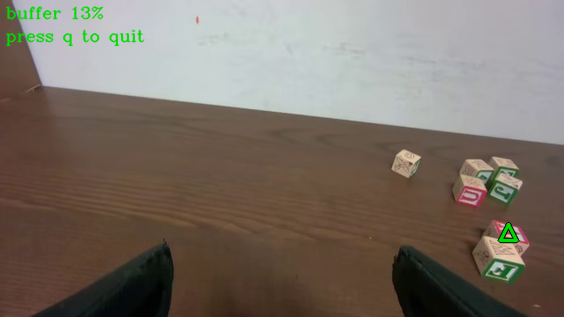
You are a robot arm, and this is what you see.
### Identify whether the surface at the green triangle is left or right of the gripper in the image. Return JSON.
{"estimate": "right"}

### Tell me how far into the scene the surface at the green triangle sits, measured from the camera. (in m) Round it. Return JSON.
{"estimate_m": 0.32}

